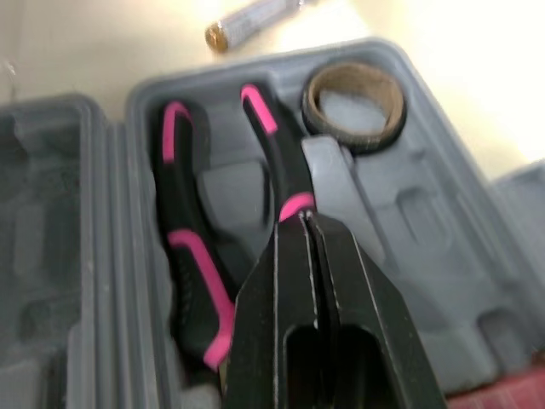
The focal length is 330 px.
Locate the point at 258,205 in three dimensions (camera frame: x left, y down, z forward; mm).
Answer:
(5, 1, 120)

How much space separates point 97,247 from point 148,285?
0.023 metres

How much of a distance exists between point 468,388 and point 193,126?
0.414ft

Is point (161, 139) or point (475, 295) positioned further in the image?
point (161, 139)

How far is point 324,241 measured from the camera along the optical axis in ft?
0.235

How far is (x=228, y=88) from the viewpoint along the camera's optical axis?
0.458ft

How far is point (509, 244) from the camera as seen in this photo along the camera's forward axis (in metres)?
0.105

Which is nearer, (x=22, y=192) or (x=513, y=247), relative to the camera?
(x=513, y=247)

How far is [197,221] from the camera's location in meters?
0.111

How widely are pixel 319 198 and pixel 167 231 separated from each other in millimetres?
52

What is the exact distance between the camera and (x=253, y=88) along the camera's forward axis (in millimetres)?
135

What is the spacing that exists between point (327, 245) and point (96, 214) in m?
0.082

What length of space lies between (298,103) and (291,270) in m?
0.090

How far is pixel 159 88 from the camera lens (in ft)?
0.445

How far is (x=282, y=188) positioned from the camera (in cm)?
11.5

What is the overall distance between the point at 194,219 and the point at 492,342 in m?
0.097

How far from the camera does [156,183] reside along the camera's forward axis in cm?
11.8

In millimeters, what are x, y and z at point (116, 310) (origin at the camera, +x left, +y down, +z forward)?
(46, 31, 98)

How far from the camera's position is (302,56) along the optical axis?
14.1 centimetres

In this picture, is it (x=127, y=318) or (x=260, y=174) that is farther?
(x=260, y=174)

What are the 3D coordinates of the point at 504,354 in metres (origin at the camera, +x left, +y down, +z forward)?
(-0.065, 0.042, 0.094)
